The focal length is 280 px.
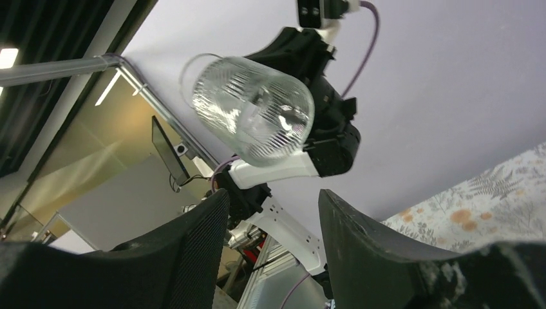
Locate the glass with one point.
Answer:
[251, 109]

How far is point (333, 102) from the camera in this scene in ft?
1.255

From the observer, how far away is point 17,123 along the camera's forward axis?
2815mm

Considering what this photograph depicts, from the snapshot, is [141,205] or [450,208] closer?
[450,208]

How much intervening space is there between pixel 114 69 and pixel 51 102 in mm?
2819

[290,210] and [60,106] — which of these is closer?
[290,210]

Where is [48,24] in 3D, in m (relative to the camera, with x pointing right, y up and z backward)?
(-1.706, 1.004, -2.069)

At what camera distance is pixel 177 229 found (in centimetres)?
8.7

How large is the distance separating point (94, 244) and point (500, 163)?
237.0 centimetres

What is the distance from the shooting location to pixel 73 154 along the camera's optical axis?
3.383 m

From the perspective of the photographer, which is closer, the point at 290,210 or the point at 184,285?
the point at 184,285

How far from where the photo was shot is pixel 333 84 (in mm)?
755

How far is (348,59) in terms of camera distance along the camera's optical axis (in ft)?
2.365

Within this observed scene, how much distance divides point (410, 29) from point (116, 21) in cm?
262.6

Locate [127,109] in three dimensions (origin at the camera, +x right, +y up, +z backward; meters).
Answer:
(-1.577, 0.509, -2.939)

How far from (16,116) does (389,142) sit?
3.513m

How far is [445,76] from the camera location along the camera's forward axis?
679 mm

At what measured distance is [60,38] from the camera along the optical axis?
226.6 cm
